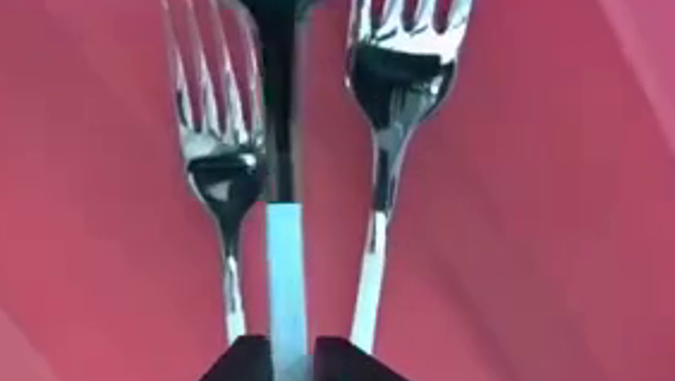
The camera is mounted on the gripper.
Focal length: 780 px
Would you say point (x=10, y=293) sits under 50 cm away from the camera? Yes.
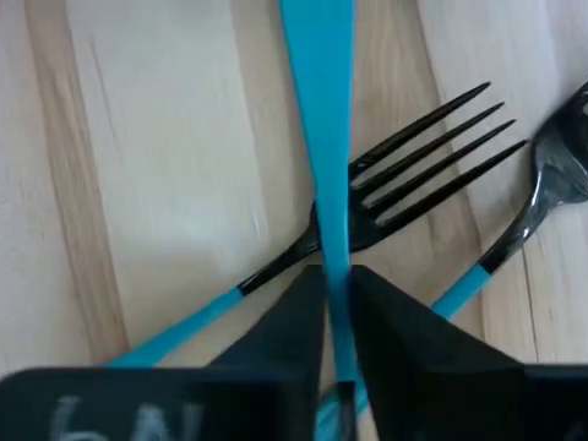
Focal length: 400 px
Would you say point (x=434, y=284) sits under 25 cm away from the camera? Yes.
